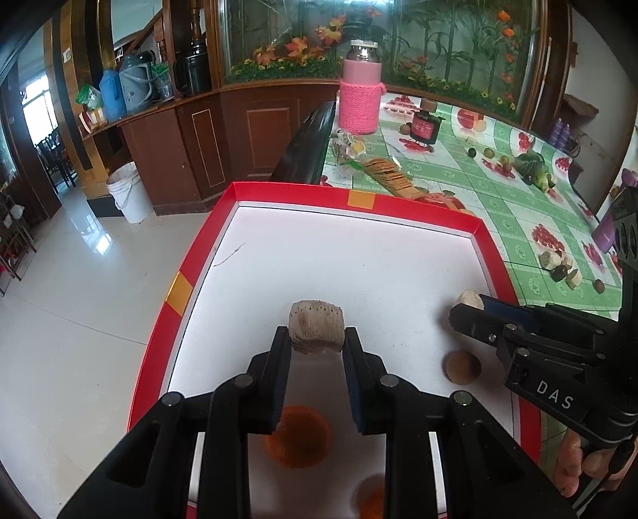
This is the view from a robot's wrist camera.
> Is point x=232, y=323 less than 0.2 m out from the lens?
Yes
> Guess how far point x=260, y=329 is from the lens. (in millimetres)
158 mm
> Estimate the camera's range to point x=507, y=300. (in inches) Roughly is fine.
6 in
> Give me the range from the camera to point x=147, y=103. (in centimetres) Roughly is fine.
83 cm
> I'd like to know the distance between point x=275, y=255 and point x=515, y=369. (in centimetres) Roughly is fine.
18 cm
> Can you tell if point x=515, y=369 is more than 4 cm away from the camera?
Yes
